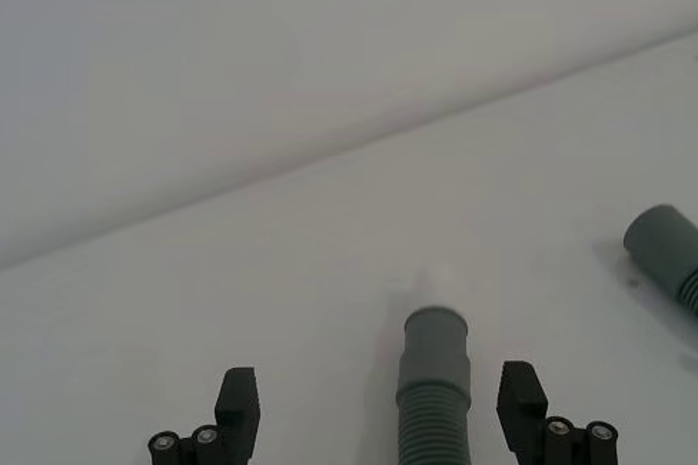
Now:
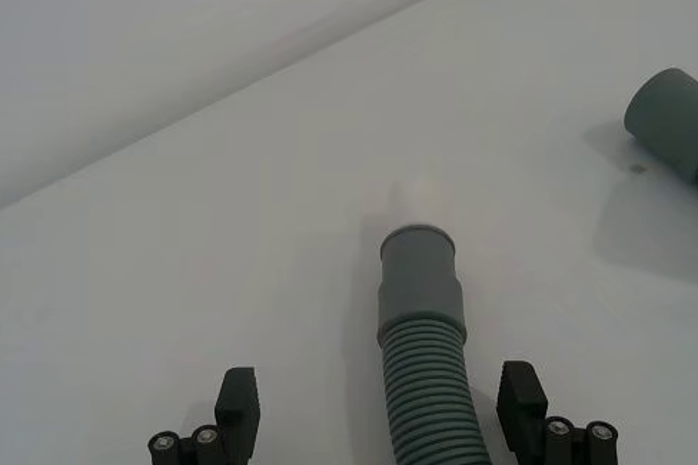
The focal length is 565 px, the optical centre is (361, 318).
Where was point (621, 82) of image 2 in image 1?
[626, 207]
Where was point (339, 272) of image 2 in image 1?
[369, 339]
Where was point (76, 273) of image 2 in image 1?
[146, 313]
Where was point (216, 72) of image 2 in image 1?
[282, 158]
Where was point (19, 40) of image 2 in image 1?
[132, 120]
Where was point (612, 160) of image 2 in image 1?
[611, 273]
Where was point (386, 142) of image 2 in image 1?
[421, 234]
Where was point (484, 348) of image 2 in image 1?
[484, 416]
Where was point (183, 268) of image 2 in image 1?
[237, 319]
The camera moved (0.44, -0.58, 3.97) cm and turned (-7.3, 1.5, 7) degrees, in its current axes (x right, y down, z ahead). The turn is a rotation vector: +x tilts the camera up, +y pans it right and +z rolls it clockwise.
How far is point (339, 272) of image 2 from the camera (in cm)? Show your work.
Match in image 1: (369, 339)
Lens distortion: small
Without the rotation = (369, 339) rotated by (7.3, -1.5, -7) degrees = (352, 267)
Disparity in x = 352 - 339 = 13 px
Pixels from centre = 352 - 361 = -9 px
Depth = (focal length * move right - pixels from centre * move ahead) / disparity = (565 * 0.44 - (-9) * 3.97) / 13 = (248.6 - (-35.73)) / 13 = 284.33 / 13 = 21.9 cm
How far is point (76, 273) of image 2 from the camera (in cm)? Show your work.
Match in image 1: (146, 313)
Lens distortion: small
Without the rotation = (146, 313) rotated by (7.3, -1.5, -7) degrees = (124, 268)
Disparity in x = 124 - 76 = 48 px
Pixels from centre = 124 - 361 = -237 px
Depth = (focal length * move right - pixels from centre * move ahead) / disparity = (565 * 0.44 - (-237) * 3.97) / 48 = (248.6 - (-940.89)) / 48 = 1189.49 / 48 = 24.8 cm
